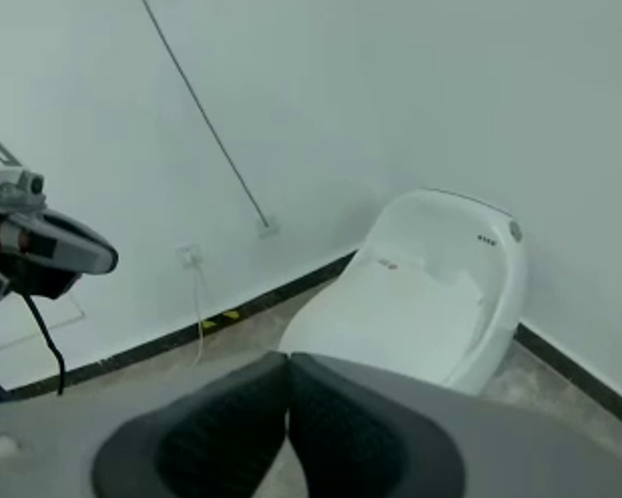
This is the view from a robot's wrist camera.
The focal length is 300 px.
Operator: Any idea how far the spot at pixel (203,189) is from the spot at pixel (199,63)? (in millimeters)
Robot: approximately 474 mm
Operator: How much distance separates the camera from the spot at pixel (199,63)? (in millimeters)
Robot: approximately 889 mm
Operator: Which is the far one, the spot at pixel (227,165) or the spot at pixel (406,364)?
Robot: the spot at pixel (227,165)
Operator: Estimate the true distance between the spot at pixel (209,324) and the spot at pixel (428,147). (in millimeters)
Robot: approximately 1210 mm
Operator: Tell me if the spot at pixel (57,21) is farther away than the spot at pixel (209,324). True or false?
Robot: false
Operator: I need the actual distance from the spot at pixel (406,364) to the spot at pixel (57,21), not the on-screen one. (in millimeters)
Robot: approximately 1404 mm
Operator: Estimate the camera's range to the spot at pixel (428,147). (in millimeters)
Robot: approximately 1072 mm
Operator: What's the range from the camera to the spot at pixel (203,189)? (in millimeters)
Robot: approximately 1106 mm
